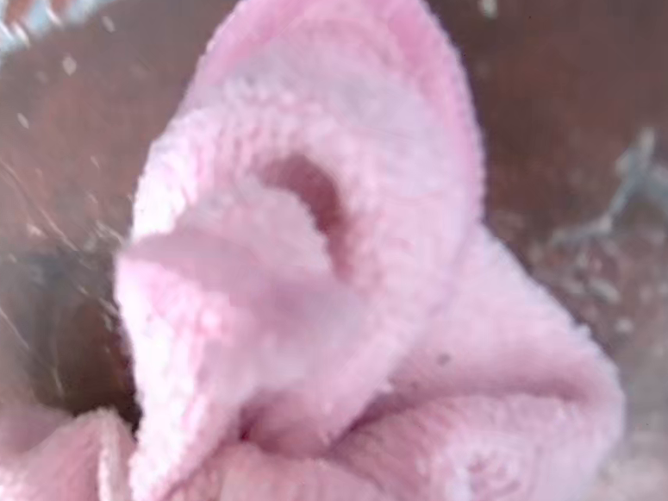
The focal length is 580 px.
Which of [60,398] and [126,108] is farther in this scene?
[60,398]

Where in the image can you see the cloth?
(261, 413)

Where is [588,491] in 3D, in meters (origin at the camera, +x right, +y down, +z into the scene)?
(0.037, 0.035, 0.104)

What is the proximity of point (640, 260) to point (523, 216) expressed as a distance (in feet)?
0.05

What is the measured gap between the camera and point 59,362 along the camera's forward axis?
116mm

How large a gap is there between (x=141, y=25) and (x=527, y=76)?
0.180 feet

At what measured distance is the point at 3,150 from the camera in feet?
0.33

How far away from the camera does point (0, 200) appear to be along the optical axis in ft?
0.34

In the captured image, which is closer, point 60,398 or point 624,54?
point 624,54

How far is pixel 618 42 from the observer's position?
8.0 centimetres

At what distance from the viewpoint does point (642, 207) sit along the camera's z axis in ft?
0.28

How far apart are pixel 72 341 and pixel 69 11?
0.06 metres

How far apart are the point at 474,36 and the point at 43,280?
0.09 metres

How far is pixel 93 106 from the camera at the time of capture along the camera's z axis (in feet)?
0.31

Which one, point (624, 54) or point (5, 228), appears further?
point (5, 228)

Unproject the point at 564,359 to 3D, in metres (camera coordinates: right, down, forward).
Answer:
(0.028, 0.013, 0.086)

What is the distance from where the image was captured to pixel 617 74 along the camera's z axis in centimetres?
8.1

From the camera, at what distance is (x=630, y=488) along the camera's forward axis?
0.336 feet
